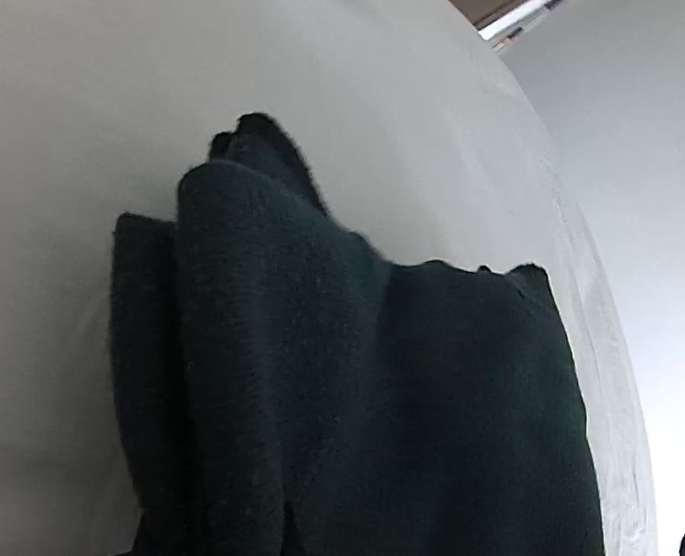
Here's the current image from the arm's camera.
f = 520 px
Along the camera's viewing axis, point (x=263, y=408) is 106 millimetres out.
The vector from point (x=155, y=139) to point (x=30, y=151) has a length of 54 millimetres.
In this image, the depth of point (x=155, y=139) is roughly 186 millimetres.
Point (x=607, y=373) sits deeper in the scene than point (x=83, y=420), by 539 millimetres.
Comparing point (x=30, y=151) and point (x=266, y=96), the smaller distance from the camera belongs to point (x=30, y=151).
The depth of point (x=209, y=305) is 112 millimetres.
